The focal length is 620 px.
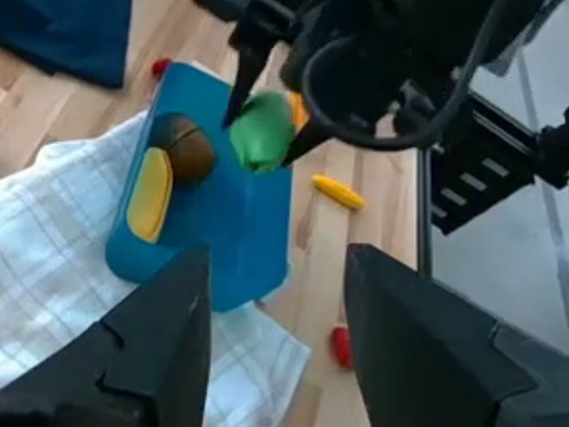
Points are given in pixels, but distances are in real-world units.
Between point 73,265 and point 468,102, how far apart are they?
0.692m

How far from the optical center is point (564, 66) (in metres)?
3.890

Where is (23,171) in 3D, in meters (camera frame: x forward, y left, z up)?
(0.458, 0.200, 0.032)

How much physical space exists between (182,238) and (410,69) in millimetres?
252

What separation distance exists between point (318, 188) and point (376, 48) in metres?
0.349

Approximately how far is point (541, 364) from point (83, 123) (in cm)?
52.1

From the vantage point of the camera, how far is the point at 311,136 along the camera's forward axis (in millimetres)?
441

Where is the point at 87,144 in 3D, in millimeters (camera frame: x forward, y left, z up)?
(501, 164, 57)

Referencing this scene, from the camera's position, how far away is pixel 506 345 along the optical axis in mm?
73

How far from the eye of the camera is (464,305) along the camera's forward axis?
8.4 cm

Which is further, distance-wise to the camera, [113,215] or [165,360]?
[113,215]

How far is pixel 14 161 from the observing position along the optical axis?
47.7 cm

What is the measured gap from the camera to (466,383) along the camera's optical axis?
0.068 m

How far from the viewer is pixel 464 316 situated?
0.080 meters

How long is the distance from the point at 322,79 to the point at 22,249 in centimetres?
23.3

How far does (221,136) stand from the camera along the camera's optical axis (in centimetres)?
56.4

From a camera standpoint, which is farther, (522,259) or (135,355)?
(522,259)

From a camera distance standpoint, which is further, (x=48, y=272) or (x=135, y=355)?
(x=48, y=272)

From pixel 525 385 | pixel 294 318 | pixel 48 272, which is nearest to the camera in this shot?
pixel 525 385

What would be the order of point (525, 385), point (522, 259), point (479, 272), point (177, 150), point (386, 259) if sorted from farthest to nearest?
point (522, 259) → point (479, 272) → point (177, 150) → point (386, 259) → point (525, 385)

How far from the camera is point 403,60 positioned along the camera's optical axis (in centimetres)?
32.6

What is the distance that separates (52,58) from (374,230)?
1.244 ft

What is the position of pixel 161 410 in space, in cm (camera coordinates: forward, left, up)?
(6.4, 1.3, -2.0)
